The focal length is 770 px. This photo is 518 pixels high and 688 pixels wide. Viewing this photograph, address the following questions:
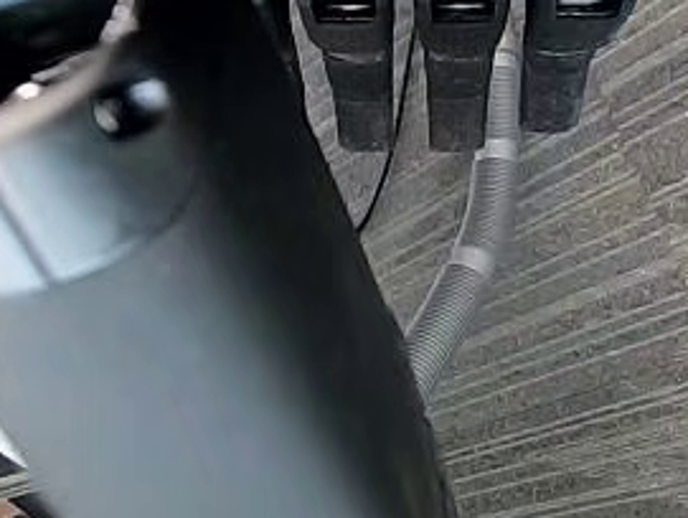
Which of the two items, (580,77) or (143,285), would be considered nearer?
(143,285)

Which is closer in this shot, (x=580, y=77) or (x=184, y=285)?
(x=184, y=285)

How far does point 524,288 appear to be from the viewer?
791mm

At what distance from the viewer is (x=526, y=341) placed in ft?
2.600

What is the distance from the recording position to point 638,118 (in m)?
0.693

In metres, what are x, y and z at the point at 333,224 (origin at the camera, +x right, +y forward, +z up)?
(-0.001, 0.067, 0.003)

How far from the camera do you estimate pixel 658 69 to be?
0.675 m

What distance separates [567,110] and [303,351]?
4.83 inches

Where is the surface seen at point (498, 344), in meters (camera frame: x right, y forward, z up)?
(0.165, 0.816, -0.090)

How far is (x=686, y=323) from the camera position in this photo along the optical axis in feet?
2.217

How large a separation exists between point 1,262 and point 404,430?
1.44 inches

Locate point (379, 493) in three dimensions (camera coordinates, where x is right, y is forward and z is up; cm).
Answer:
(0.3, 6.6, -2.0)

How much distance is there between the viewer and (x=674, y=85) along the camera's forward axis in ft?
2.187

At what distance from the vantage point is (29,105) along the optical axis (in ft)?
0.152

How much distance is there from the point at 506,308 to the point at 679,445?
21.4 cm

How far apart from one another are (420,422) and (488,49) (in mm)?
92

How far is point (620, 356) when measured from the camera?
72.2cm

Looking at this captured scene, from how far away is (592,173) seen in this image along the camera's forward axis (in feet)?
2.391

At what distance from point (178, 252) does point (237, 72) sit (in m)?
0.015

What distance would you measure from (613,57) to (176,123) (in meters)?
0.731
